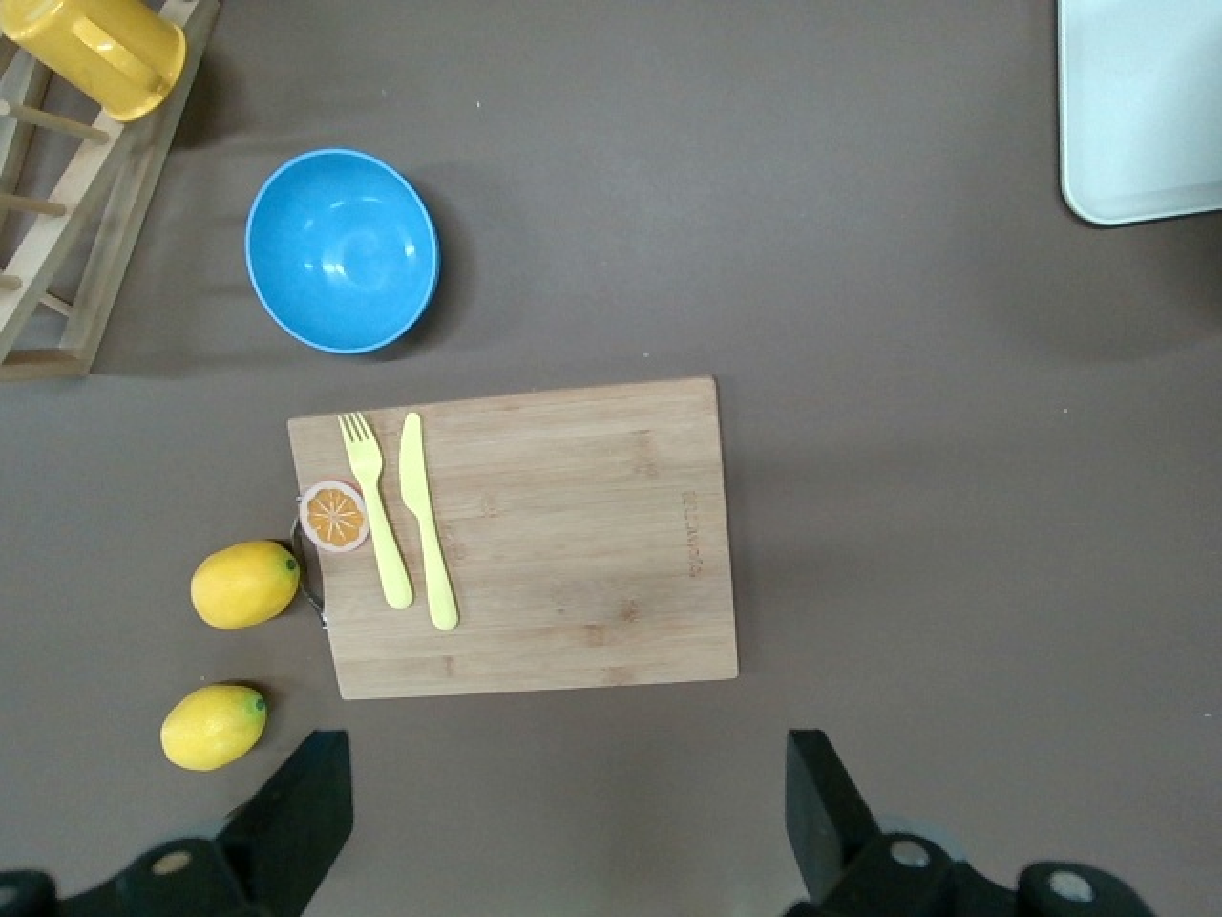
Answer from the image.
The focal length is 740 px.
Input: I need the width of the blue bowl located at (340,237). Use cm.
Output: 13.0 centimeters
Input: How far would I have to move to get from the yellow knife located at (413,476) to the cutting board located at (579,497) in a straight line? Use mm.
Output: 130 millimeters
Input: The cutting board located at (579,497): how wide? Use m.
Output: 0.325 meters
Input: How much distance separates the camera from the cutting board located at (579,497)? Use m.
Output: 0.567 meters
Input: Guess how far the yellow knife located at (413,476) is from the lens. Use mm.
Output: 572 millimeters
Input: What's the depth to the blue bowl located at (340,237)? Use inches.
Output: 21.2 inches
